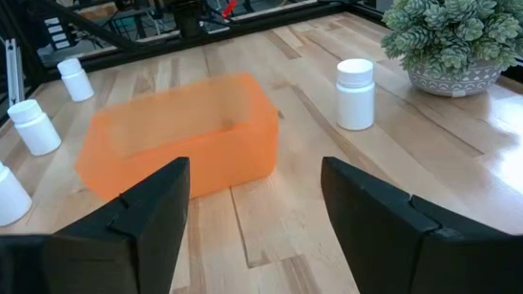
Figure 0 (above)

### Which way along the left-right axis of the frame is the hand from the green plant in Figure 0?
left

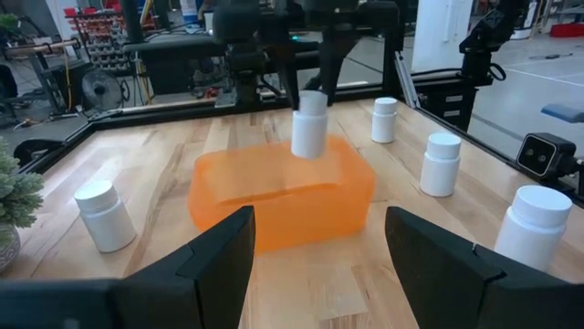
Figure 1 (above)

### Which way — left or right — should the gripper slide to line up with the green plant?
left

